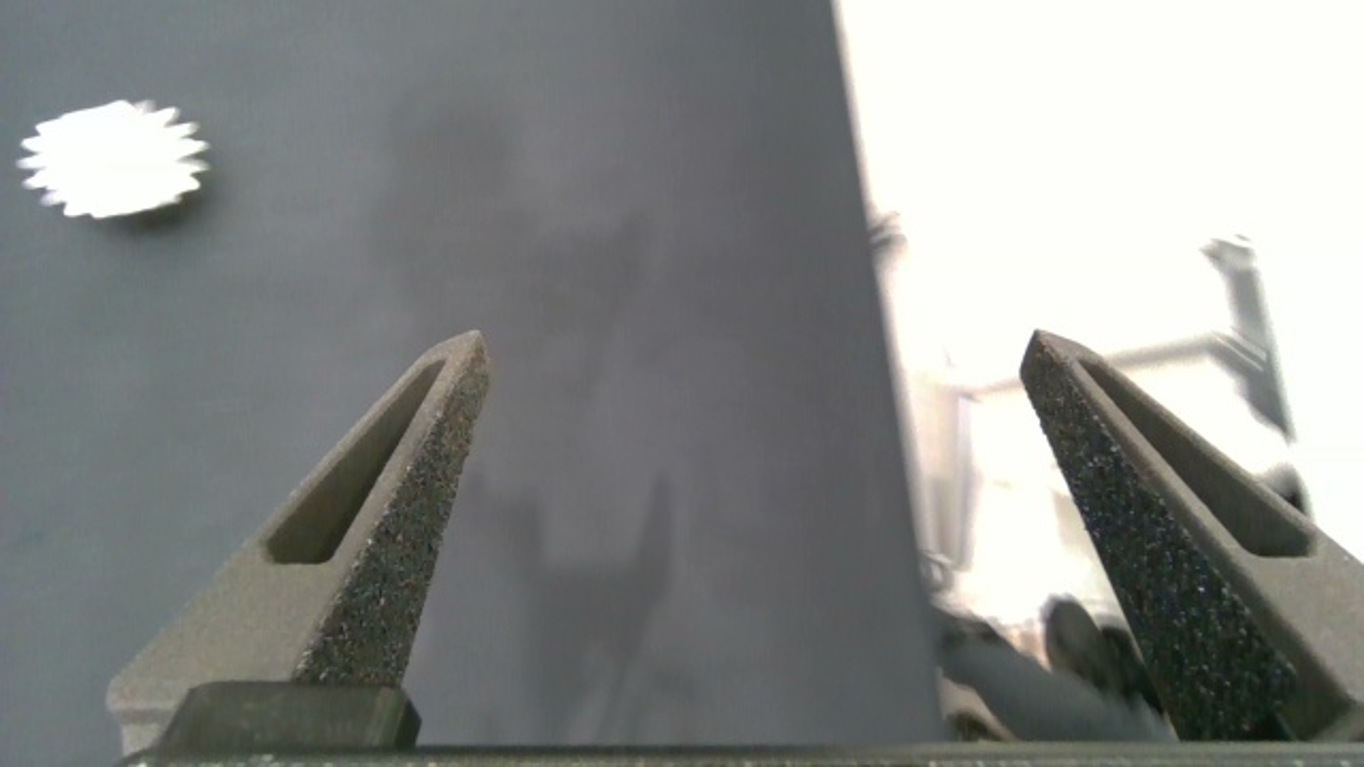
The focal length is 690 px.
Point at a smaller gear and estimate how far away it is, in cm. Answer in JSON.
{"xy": [111, 162], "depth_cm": 31.0}
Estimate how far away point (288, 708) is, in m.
0.06
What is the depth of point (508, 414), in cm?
36.8
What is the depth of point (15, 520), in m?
0.30
